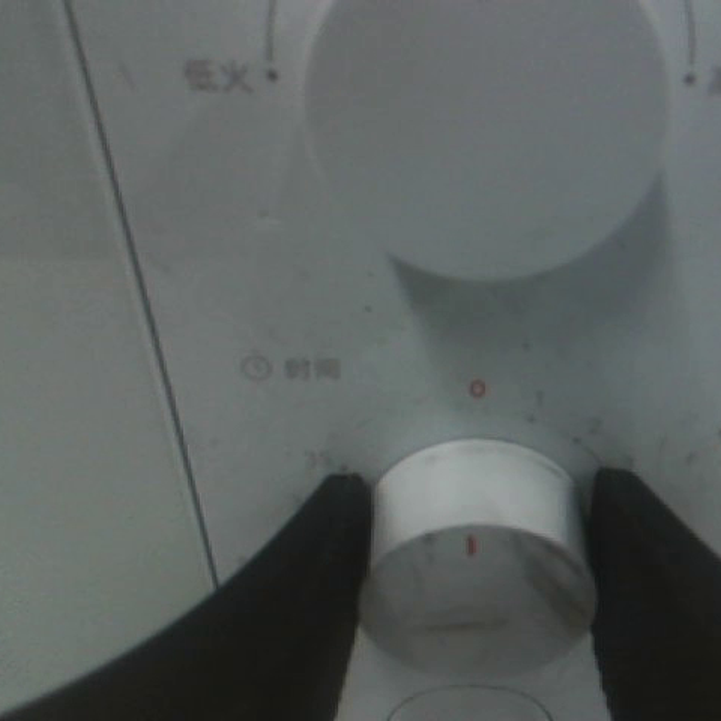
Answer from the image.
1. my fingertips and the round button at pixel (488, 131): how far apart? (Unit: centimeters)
6.9
